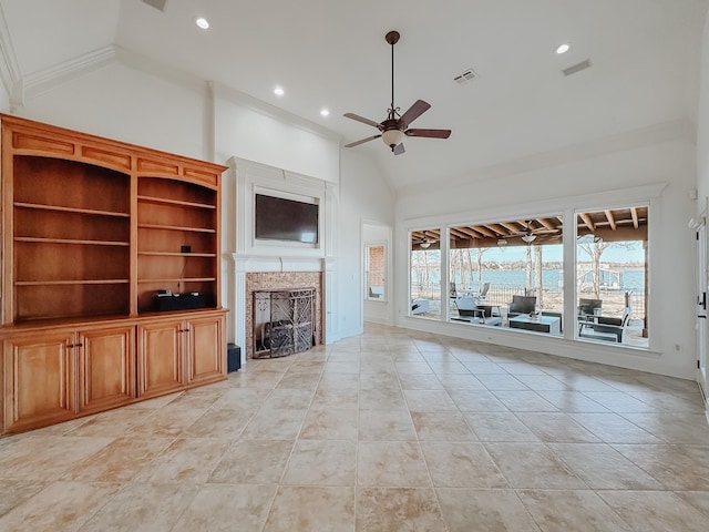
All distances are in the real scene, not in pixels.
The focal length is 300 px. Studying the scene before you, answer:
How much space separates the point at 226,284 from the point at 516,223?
18.1ft

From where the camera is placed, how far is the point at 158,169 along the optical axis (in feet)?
11.8

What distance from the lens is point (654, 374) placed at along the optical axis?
4215 millimetres

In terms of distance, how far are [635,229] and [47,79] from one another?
26.4 ft

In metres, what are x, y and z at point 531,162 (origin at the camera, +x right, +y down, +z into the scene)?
(3.18, -1.87, 5.38)

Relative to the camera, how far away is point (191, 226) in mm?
4230

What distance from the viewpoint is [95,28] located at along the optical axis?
3.21 meters

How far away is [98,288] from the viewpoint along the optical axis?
11.5 feet

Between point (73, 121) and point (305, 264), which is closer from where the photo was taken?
point (73, 121)

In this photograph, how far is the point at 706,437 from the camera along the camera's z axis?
2645mm

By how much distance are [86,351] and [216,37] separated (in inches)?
148

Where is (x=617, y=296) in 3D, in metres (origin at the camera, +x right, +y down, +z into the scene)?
(4.34, 0.50, 4.92)

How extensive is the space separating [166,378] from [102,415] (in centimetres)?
63

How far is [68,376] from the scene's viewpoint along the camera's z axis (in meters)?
2.91

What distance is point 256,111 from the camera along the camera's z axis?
4898 millimetres

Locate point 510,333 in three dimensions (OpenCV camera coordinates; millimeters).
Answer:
(2969, 1278, 5691)

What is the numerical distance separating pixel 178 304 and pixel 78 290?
3.33 ft

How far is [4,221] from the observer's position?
2703 millimetres

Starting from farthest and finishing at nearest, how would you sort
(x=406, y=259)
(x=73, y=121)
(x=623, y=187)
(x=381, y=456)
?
(x=406, y=259) → (x=623, y=187) → (x=73, y=121) → (x=381, y=456)

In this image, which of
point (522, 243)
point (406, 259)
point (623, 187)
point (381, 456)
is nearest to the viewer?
point (381, 456)

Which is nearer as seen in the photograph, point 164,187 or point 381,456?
point 381,456

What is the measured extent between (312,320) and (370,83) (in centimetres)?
403

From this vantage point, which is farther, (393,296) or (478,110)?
(393,296)
